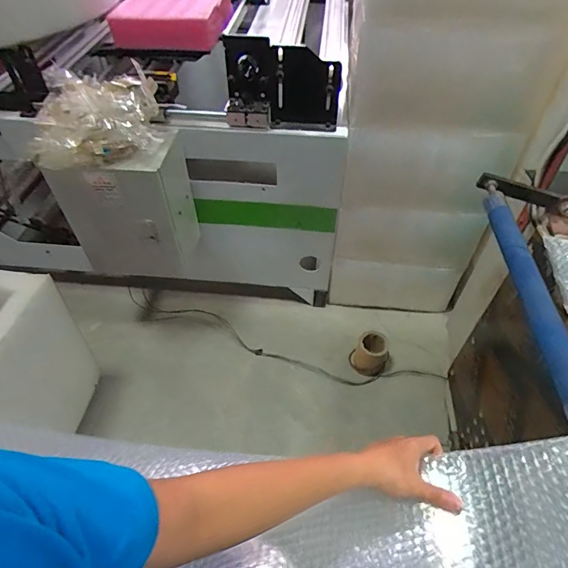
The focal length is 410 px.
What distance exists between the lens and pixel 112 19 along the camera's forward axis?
1.13 m

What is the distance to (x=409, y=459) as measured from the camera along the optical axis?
0.49m

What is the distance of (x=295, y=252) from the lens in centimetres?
142.5

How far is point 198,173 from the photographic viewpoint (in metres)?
1.20

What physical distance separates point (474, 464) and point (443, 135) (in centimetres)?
85.8

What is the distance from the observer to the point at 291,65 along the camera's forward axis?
3.203 ft

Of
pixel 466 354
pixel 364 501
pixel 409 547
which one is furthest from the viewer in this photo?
pixel 466 354

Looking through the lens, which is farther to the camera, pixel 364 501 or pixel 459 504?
pixel 364 501

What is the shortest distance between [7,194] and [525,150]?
168.6 centimetres

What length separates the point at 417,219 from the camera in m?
1.28

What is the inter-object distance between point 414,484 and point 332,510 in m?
0.28

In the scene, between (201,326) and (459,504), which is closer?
(459,504)

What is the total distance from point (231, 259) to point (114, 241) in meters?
0.39

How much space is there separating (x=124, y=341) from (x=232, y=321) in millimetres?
417

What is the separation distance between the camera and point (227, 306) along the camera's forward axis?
1.59 m

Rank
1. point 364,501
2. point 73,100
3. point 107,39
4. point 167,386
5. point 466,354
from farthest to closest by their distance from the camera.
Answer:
point 167,386, point 107,39, point 466,354, point 73,100, point 364,501

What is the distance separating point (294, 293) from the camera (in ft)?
5.12

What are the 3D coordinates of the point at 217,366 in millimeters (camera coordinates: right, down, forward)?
(-240, 298, 1471)

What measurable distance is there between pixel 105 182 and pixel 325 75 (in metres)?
0.60

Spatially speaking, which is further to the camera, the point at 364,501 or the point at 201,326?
the point at 201,326

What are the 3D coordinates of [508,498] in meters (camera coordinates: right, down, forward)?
(0.246, 0.236, 0.446)

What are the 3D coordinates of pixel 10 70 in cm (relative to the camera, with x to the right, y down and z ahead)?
(-76.2, -59.5, 113.0)

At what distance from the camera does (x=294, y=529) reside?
0.69 meters
